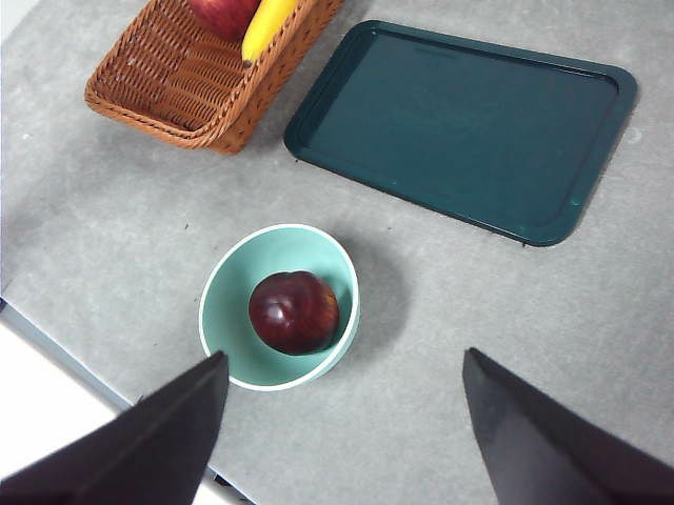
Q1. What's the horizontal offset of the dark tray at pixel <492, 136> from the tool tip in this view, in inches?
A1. 4.7 inches right

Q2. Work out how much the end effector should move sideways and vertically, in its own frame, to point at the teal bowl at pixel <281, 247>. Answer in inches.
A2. 2.1 inches left; 2.6 inches down

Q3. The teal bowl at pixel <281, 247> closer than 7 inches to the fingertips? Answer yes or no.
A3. No

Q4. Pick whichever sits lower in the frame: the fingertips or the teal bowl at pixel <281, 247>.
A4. The fingertips

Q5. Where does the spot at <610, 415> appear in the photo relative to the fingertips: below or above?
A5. Below

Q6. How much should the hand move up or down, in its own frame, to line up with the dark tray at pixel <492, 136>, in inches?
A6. 0.8 inches up

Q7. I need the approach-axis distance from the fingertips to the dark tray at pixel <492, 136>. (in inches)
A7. 11.5 inches

